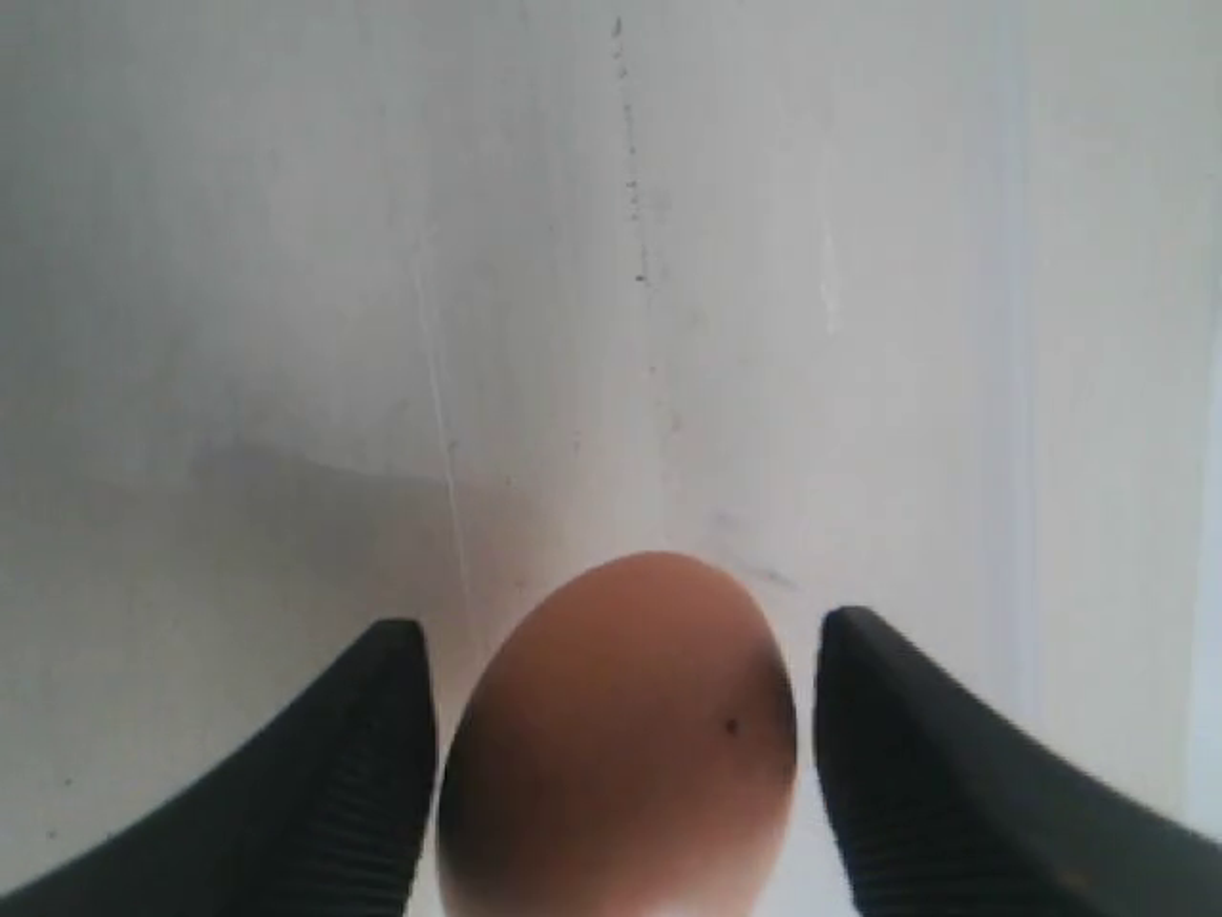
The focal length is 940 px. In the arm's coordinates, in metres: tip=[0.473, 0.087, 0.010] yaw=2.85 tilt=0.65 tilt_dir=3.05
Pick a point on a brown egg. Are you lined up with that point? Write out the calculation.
Brown egg: at (621, 765)
Where the gripper would land if lowered vertically: (620, 686)
Error right in the picture ~ -0.011 m
Error up in the picture ~ 0.001 m
Picture right, in the arm's axes = (cos(yaw), sin(yaw)) = (cos(2.85), sin(2.85)) = (-0.958, 0.287)
Picture up, in the arm's axes = (-sin(yaw), cos(yaw)) = (-0.287, -0.958)
Move = error right * picture right + error up * picture up = -0.011 * (-0.958, 0.287) + 0.001 * (-0.287, -0.958) = (0.010, -0.004) m
Goal = tip + move = (0.473, 0.087) + (0.010, -0.004) = (0.483, 0.083) m
Length of the move = sqrt(0.010**2 + (-0.004)**2) = 0.011 m
Lined up (within 0.02 m)? 0.011 < 0.02, so yes
